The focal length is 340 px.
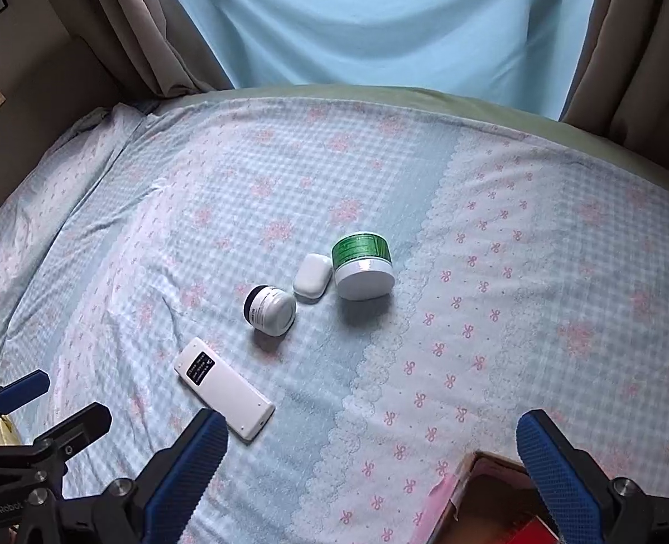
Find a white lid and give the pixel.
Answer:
(364, 266)

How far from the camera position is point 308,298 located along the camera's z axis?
0.434 meters

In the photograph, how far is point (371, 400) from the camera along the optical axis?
35.1 cm

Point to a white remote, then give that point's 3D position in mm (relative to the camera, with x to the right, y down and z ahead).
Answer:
[223,389], at (-141, 142, 394)

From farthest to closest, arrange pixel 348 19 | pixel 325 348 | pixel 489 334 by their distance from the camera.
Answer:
pixel 348 19 > pixel 325 348 > pixel 489 334

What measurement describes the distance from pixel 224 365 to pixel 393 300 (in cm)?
22.8

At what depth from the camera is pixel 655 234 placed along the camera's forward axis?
0.338 m

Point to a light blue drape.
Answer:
(370, 6)

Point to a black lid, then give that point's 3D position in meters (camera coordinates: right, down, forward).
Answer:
[251, 304], at (-0.098, 0.037, 0.398)

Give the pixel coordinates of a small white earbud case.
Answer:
[312, 276]

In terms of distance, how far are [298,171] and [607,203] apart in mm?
490

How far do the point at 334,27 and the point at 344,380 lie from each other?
0.858 metres

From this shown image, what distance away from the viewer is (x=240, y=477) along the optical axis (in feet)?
1.122

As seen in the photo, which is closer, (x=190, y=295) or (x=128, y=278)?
(x=190, y=295)

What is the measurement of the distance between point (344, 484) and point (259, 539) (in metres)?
0.129

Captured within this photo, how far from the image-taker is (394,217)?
45.9 cm

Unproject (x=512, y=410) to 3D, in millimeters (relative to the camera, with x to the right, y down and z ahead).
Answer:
(184, 141, 300)

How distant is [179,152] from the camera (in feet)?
2.317

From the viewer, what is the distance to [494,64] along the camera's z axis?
2.161 ft

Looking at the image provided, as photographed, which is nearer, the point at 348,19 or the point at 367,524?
the point at 367,524

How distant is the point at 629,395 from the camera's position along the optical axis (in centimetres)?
25.9

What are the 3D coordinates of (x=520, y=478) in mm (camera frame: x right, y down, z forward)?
(156, 173, 221)
